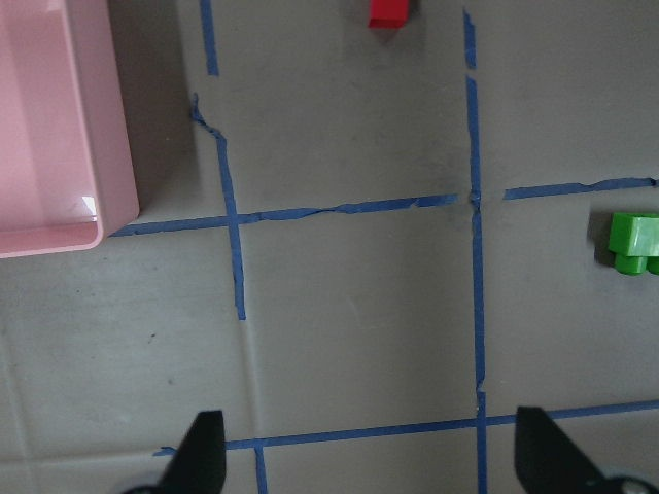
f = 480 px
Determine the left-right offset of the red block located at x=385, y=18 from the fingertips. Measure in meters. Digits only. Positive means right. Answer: +0.033
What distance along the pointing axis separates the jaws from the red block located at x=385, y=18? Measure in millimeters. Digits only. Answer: 269
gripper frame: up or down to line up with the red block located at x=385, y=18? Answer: up
